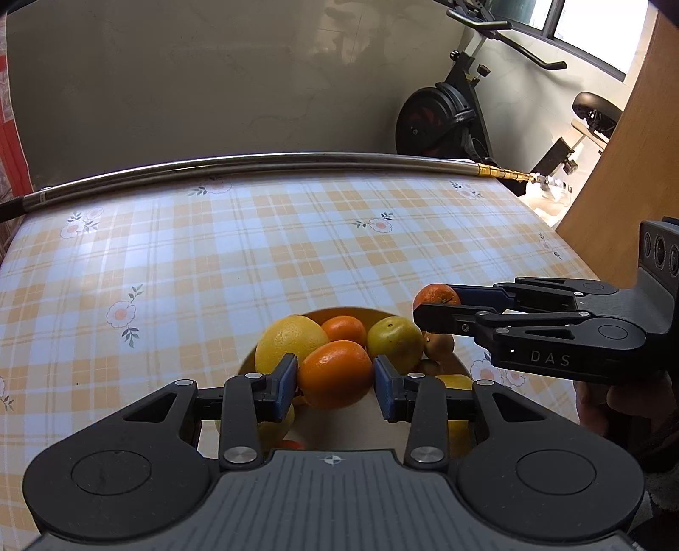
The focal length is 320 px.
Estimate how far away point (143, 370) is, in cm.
21.9
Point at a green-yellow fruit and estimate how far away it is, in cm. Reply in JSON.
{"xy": [394, 337], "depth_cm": 23.2}
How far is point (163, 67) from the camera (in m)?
0.914
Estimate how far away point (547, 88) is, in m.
0.895
